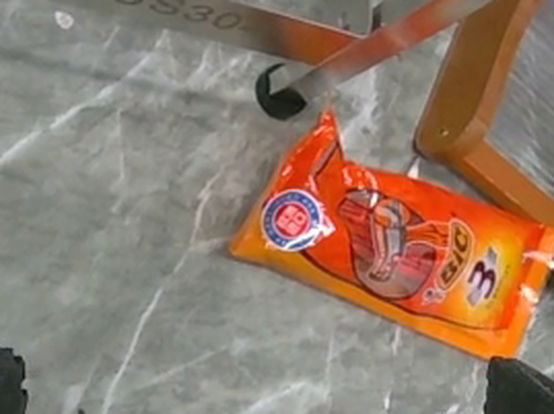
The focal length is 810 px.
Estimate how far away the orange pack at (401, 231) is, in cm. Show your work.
Physical size ≈ 6.2 cm
Opposite edges: (369, 308), (423, 181)
Size in pixels = √((423 - 369)² + (308 - 181)²) = 138 px
Distance from the camera = focal length × physical size / size in pixels = 810 × 6.2 / 138 = 36.4 cm
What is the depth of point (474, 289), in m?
0.377
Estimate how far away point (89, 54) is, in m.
0.313
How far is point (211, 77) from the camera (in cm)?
34.0
